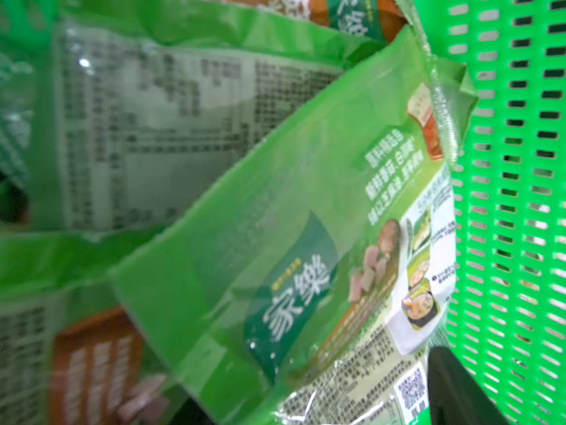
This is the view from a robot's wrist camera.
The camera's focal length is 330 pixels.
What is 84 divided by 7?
84 divided by 7 is 12.
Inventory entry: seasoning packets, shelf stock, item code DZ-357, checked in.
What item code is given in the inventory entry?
The item code is DZ-357.
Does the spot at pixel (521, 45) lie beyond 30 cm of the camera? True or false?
false
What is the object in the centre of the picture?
It is a glossy food packet with Chinese writing on it.
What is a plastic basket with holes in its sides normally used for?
It is normally used for holding and carrying items.
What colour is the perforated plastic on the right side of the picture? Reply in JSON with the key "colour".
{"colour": "green"}
